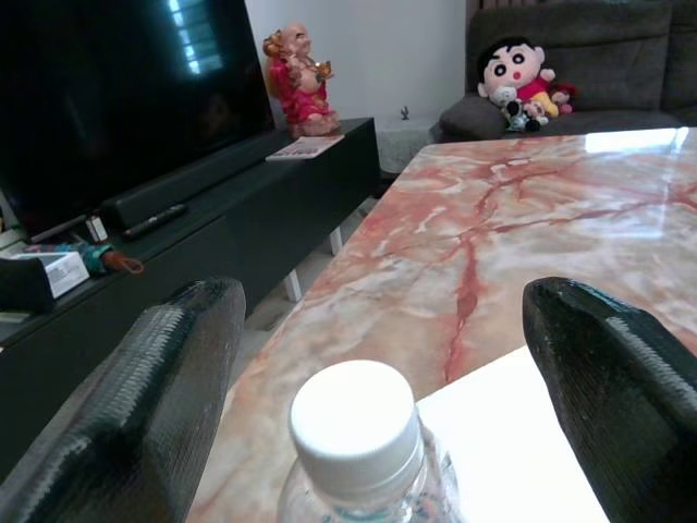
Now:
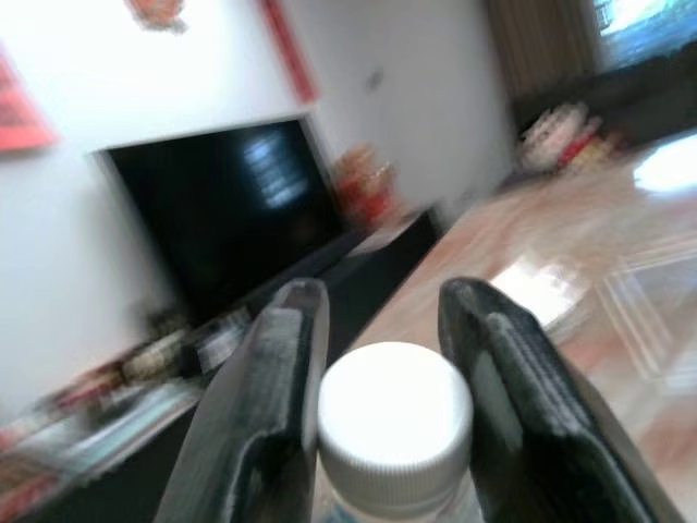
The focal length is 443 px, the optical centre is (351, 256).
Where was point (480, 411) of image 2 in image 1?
on the gripper
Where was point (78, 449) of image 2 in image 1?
out of view
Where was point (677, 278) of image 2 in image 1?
out of view
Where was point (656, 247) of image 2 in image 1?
out of view
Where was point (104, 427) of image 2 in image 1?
out of view
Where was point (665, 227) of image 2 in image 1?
out of view
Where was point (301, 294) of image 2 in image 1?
on the gripper
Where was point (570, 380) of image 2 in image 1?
on the gripper
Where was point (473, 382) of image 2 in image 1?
on the gripper
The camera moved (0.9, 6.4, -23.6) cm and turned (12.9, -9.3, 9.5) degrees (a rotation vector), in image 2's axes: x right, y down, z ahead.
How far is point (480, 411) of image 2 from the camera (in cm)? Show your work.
In image 1: it moves with the camera, so can't triangulate
Depth by eye ≈ 7.3 cm
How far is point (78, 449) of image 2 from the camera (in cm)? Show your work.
In image 1: out of view, so can't triangulate
Depth by eye ≈ 80.9 cm
